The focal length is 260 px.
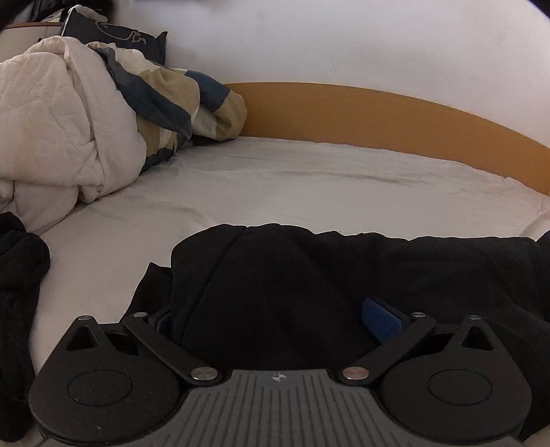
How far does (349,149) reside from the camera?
2.635 feet

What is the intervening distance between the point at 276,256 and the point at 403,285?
0.08 m

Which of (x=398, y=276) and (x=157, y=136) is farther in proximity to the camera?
(x=157, y=136)

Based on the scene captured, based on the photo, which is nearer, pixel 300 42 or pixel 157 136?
pixel 157 136

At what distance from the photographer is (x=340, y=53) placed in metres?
0.74

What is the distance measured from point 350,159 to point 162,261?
23.39 inches

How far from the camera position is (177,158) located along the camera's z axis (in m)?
0.68

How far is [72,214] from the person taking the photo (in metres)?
0.35

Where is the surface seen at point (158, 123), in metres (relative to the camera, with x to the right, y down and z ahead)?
(-0.264, -0.244, 0.477)

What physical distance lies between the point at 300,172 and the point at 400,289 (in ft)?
1.38

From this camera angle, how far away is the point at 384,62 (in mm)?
719

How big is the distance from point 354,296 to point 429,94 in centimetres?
95.0

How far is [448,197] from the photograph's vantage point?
473 millimetres

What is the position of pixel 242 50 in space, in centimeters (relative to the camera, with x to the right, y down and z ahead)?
(-14.8, -72.1, 80.8)

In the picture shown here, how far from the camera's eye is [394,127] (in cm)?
80.2

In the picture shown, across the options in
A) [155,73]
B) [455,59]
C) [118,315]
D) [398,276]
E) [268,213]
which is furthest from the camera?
[455,59]

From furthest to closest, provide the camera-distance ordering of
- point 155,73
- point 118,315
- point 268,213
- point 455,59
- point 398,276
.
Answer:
point 455,59, point 155,73, point 268,213, point 118,315, point 398,276

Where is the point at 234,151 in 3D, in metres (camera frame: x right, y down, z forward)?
(-0.137, -0.251, 0.739)

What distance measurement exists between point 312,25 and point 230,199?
2.646 feet

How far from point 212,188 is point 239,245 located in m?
0.31

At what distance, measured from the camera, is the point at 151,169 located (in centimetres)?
57.2

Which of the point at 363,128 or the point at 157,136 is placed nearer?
the point at 157,136

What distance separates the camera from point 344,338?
0.12m
